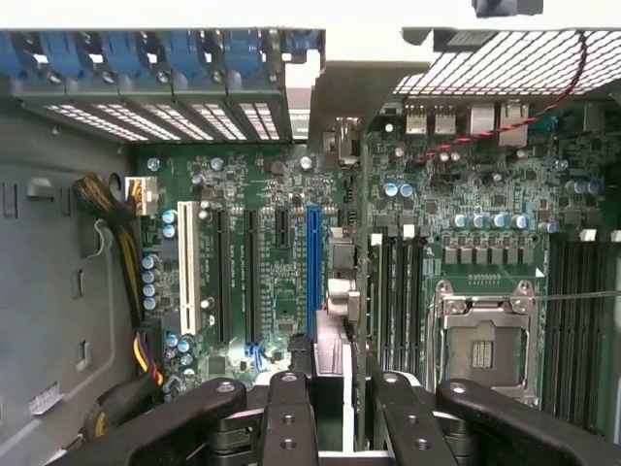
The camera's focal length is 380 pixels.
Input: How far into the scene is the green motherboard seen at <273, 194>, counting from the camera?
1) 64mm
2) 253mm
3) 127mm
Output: 2
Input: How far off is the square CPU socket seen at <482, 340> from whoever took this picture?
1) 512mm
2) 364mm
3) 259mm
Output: 3
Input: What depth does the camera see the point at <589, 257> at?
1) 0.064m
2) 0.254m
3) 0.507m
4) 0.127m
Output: 2
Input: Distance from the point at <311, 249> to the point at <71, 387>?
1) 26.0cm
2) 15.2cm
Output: 2
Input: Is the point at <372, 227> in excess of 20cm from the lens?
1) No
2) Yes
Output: 2
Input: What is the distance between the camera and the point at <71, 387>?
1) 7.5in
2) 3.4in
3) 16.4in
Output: 1
